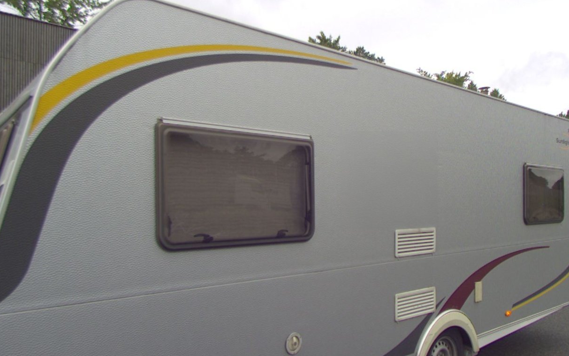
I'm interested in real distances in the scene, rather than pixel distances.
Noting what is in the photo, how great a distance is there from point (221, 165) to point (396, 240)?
1.44 m

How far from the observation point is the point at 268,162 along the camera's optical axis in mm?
2515

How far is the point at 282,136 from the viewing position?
8.53 ft

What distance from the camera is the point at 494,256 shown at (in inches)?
156

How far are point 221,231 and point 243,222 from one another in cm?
15

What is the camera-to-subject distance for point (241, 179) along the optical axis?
96.8 inches

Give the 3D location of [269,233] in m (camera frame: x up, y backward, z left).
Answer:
(-0.29, -2.51, 0.08)

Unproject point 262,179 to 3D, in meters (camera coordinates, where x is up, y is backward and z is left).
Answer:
(-0.01, -2.51, 0.12)

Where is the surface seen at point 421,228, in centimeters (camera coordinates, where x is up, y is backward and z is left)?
(-35, -334, -100)

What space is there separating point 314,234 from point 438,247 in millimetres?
1249

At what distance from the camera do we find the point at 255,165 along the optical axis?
8.06ft

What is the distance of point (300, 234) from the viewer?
269cm

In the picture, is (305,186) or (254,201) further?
(305,186)

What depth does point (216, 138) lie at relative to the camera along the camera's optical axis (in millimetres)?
2315

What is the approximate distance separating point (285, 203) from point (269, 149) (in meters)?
0.30

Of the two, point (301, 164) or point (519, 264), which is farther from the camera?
point (519, 264)

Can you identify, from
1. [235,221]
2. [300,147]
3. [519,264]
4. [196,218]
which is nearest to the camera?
[196,218]

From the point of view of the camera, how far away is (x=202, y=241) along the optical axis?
7.32ft

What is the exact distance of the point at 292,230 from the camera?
2.67 meters

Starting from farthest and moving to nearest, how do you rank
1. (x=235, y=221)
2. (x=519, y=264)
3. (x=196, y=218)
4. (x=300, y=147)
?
(x=519, y=264), (x=300, y=147), (x=235, y=221), (x=196, y=218)

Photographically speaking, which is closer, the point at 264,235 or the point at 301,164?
the point at 264,235

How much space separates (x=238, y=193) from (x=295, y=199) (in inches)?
15.7

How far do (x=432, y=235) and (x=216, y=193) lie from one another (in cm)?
183
